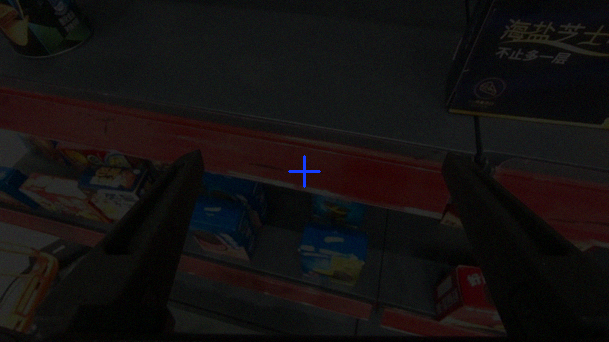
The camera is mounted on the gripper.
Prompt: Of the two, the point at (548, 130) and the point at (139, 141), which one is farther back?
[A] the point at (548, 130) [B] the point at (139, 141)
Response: B

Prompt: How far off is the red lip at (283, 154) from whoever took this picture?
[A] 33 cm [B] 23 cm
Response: B

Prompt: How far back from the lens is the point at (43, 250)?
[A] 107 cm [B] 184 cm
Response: A

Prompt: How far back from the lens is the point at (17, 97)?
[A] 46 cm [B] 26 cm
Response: B

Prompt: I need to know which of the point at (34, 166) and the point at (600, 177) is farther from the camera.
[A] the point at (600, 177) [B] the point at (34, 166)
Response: B

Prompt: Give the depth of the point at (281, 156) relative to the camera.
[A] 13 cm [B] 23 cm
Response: B

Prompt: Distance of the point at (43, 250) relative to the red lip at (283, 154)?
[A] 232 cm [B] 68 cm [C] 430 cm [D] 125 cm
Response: D

